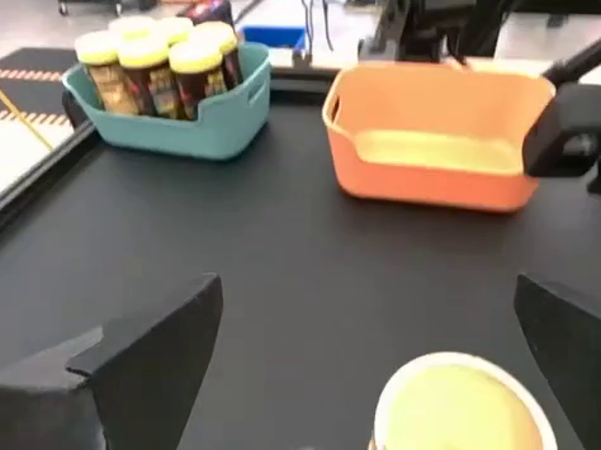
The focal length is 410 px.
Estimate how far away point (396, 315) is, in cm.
30.3
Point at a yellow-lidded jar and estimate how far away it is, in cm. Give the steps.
Position in the image: (195, 58)
Edges: (178, 84), (222, 71)
Apparent span = sqrt((222 - 178)**2 + (84 - 71)**2) = 46 px
Physical span ~ 4.5 cm
Distance from the camera = focal length * physical span / apparent span = 410 * 4.5 / 46 = 40.1 cm
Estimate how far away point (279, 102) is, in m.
0.552
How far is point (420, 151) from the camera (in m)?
0.447
